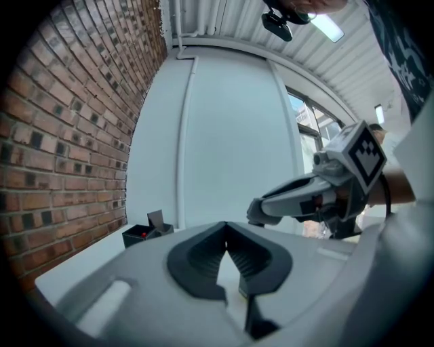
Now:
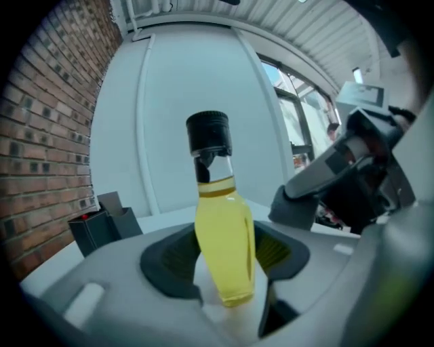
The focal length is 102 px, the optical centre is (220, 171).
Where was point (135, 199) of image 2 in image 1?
[166, 211]
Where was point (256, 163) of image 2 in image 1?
hidden
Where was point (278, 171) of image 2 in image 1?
hidden
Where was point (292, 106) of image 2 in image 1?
[313, 143]
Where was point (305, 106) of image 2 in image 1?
[325, 141]
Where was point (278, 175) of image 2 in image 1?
hidden
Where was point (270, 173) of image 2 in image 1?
hidden
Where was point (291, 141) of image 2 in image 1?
hidden
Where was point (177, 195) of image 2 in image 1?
[202, 215]
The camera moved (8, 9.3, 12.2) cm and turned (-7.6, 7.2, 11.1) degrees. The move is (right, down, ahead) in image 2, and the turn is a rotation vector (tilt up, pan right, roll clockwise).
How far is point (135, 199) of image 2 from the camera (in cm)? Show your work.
Same point in image 1: (166, 211)
Lens distortion: too large to triangulate
Depth by eye ≈ 42.3 cm
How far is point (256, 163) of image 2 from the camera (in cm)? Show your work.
Same point in image 1: hidden, so can't triangulate
Depth by eye ≈ 61.3 cm
